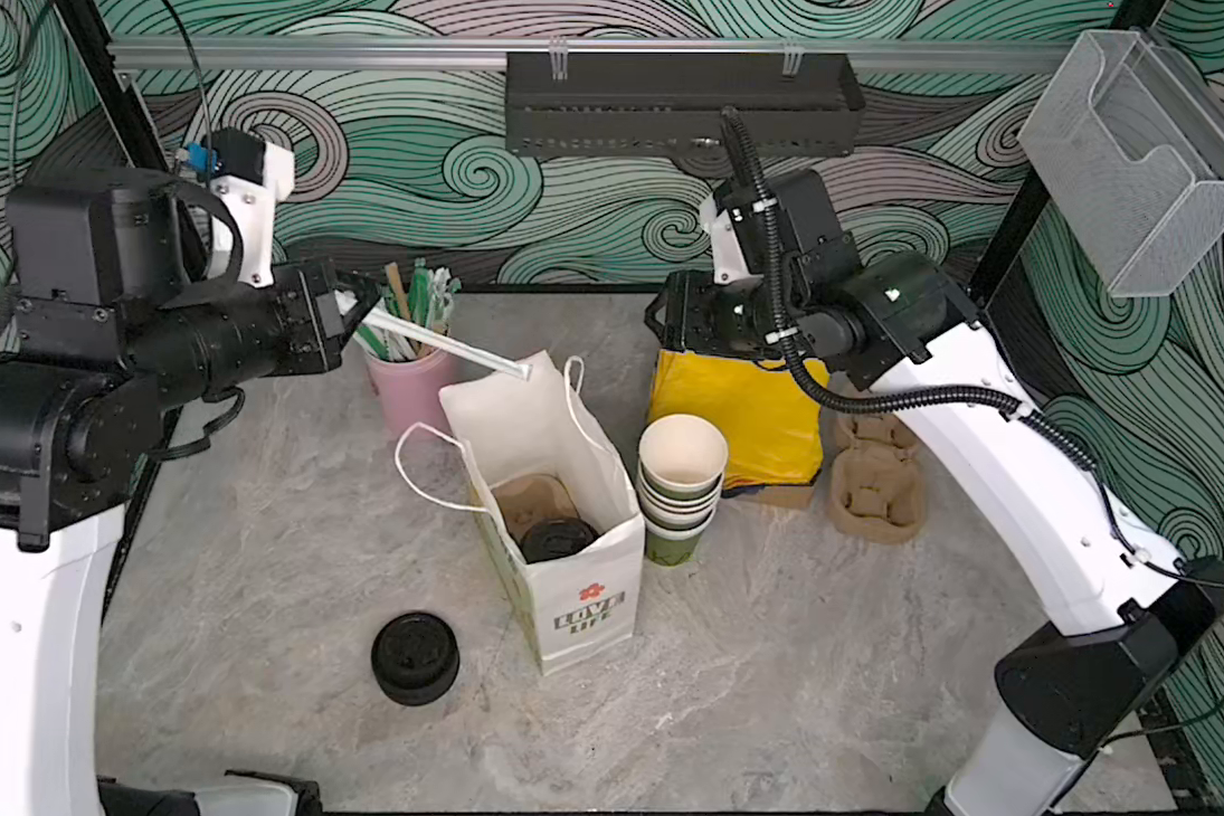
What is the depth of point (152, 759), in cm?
82.0
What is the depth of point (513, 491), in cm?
96.0
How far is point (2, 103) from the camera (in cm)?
82.8
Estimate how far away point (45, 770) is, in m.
0.36
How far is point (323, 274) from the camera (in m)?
0.47
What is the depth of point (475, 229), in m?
1.18
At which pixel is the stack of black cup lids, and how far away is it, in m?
(416, 656), 0.834 m
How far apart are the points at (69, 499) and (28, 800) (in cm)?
13.3
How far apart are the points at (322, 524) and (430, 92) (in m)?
0.55
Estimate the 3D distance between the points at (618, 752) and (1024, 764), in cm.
38.7
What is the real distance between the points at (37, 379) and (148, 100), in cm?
83.4
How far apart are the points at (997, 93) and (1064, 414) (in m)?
0.43
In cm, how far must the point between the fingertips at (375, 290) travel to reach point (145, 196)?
20.1
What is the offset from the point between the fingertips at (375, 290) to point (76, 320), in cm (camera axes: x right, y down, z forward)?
-9.1, 3.0, -19.9
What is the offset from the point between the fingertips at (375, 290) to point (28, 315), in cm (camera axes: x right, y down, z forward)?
-11.5, 2.8, -19.6
